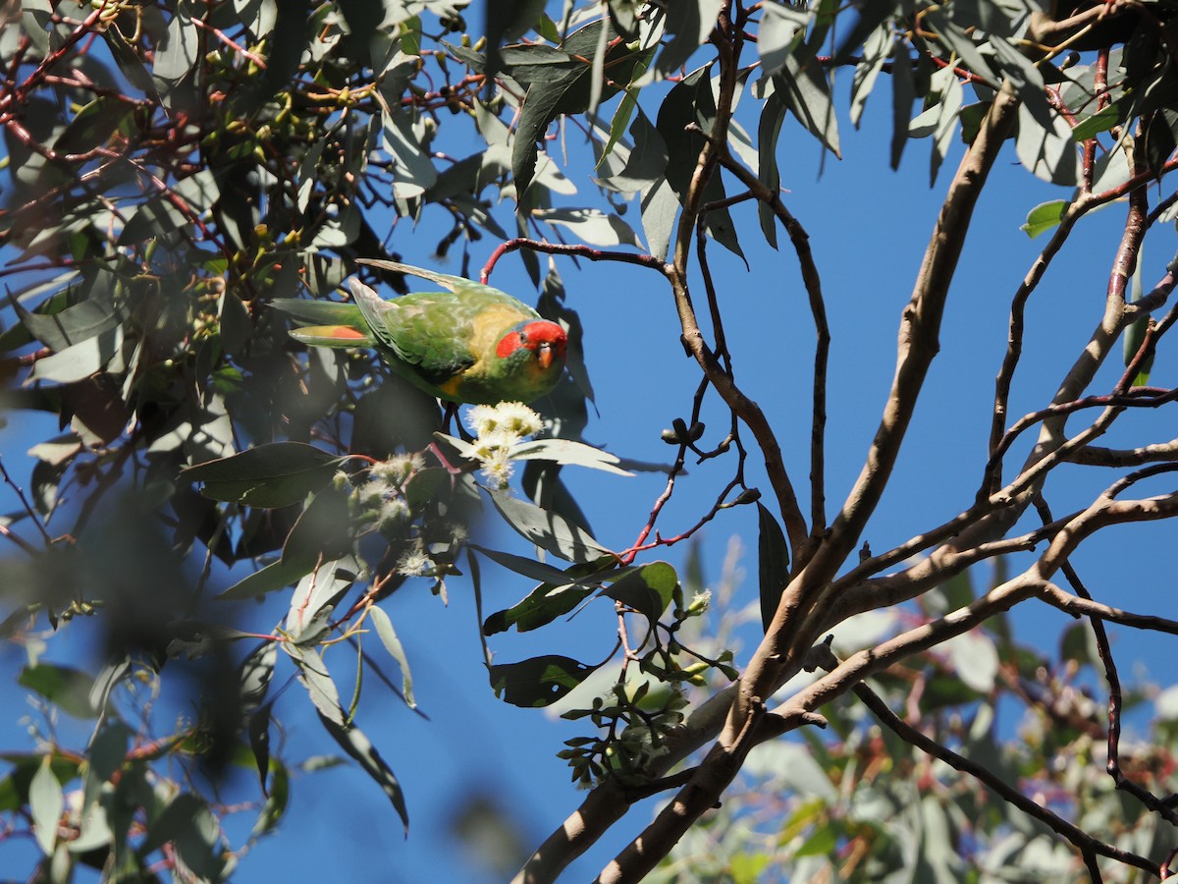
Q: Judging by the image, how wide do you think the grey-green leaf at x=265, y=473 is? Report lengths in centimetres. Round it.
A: 4 centimetres or so.
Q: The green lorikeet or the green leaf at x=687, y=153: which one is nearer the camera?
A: That would be the green leaf.
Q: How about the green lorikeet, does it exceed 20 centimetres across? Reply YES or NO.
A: NO
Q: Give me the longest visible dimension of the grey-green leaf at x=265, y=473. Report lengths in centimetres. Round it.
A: About 9 centimetres, I think.
